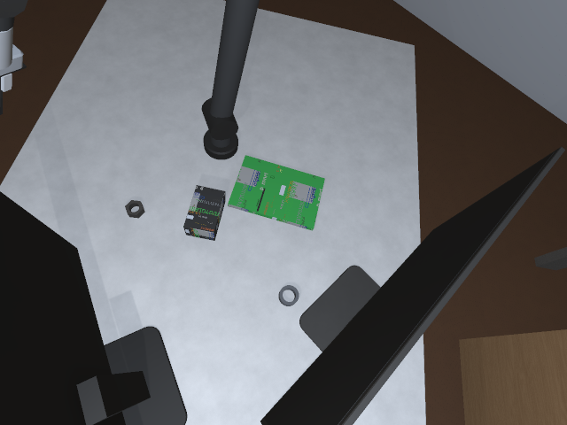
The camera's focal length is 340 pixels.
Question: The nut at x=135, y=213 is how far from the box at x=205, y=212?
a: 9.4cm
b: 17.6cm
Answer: b

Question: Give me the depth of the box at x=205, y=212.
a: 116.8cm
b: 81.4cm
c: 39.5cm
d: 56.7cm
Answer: b

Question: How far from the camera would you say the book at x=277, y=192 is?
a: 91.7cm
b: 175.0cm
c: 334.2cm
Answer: a

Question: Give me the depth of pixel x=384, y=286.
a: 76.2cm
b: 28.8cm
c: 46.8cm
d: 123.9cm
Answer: a

